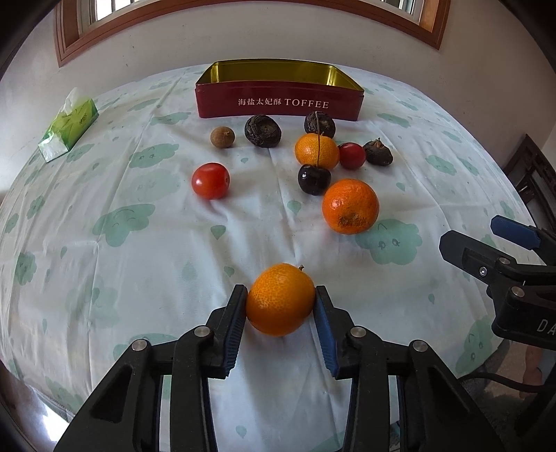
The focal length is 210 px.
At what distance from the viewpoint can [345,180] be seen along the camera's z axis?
143 mm

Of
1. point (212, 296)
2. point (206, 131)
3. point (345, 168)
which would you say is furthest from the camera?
point (206, 131)

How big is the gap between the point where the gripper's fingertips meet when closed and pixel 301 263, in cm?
2.6

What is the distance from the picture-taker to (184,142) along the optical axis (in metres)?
0.216

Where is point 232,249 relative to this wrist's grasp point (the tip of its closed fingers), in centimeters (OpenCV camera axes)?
(-3.3, -2.5, 1.6)

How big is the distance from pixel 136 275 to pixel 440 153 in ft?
1.413

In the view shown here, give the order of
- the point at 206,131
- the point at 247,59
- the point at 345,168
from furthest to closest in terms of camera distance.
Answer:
the point at 247,59
the point at 206,131
the point at 345,168

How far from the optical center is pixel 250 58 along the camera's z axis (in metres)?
0.531

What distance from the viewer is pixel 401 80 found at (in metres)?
0.611

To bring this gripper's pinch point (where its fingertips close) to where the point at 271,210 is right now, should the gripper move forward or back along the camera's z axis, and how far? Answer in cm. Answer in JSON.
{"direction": "forward", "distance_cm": 3.7}

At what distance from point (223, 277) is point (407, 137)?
33.0cm

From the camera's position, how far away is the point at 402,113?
1.087 feet

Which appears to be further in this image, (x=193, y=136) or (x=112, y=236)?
(x=193, y=136)

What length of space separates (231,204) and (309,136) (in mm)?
91

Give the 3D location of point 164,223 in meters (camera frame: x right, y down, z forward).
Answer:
(-0.094, -0.009, 0.155)

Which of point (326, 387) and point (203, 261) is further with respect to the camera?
point (203, 261)

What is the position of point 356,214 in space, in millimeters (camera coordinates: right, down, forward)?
(52, -14, 138)

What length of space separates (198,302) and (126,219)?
0.347 ft

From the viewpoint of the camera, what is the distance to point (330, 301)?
100 mm

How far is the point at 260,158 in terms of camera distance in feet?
0.661

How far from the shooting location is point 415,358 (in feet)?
0.186

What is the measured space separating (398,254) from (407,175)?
0.116 meters

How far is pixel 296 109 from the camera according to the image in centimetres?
25.1

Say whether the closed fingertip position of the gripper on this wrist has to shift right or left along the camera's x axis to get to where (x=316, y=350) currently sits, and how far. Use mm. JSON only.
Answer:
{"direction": "right", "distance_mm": 22}

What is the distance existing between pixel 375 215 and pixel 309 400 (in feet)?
0.424

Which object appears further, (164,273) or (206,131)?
(206,131)

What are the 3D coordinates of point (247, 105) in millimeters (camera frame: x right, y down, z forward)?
(-43, -171, 242)
